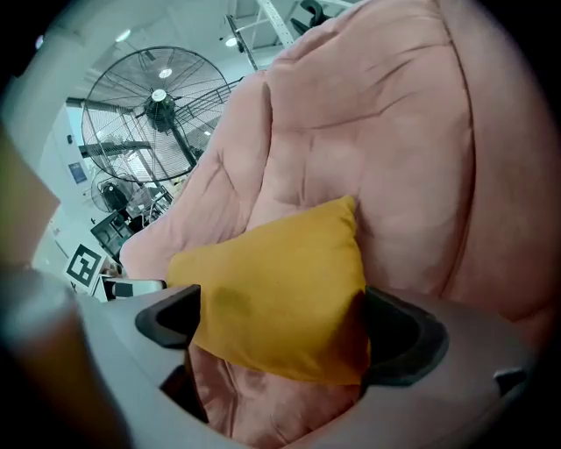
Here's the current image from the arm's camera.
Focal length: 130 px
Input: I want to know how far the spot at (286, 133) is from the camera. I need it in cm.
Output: 23.1 cm.
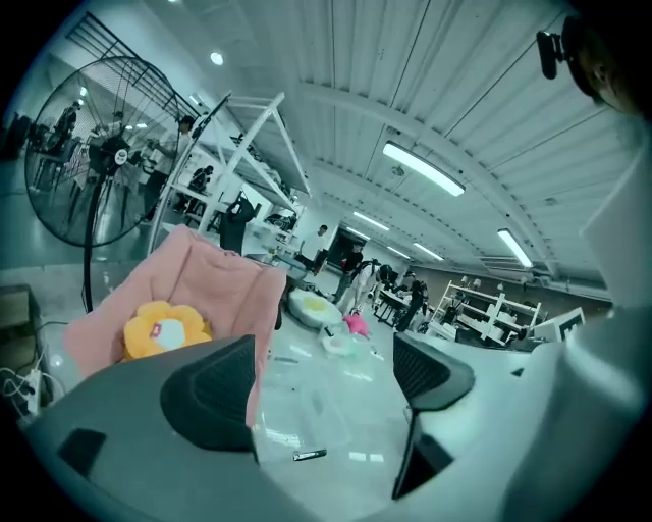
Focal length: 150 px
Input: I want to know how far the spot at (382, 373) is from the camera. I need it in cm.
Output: 159.8 cm.
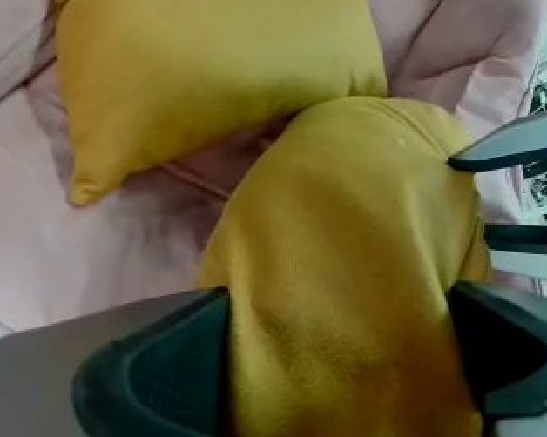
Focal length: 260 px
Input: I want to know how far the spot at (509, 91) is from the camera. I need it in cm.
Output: 23.2 cm.
